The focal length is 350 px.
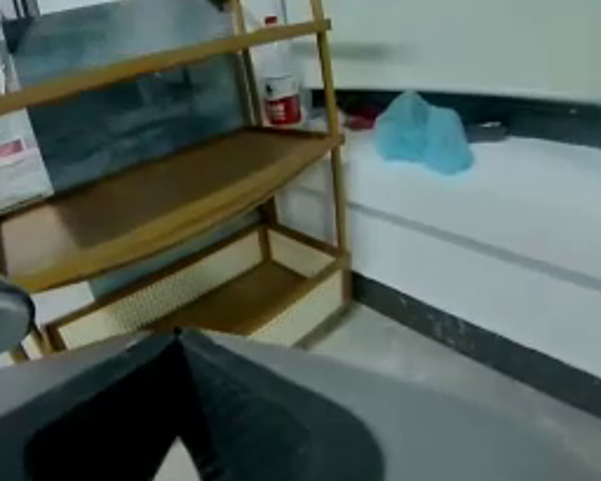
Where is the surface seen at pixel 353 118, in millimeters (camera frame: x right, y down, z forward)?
(158, -330, 966)

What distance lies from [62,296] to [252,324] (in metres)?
0.64

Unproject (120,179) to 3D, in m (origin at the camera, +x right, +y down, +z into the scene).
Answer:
(-0.360, -0.115, 0.641)

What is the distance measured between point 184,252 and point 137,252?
0.46m

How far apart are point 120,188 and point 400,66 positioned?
66.8cm

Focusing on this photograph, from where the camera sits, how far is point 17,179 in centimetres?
118.6

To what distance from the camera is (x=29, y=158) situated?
118.7 cm

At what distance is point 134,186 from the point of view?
60.7cm

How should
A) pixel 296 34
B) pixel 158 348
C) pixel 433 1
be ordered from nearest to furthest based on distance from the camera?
pixel 158 348 → pixel 296 34 → pixel 433 1

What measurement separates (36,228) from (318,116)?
2.549ft

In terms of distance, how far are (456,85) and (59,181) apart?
852 mm

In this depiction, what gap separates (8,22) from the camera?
0.39 meters

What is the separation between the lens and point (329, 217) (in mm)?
910

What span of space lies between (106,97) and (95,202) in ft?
0.75

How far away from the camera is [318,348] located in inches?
34.37

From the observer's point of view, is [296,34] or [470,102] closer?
[296,34]

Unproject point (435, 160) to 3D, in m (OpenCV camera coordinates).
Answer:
(0.265, -0.143, 0.688)

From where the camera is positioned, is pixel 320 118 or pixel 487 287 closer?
pixel 487 287

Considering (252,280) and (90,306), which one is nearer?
(90,306)

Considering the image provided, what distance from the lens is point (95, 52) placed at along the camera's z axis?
1.739 feet

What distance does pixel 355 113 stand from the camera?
96.4cm

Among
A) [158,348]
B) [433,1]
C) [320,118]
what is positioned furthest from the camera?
[320,118]

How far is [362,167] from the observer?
76.5cm
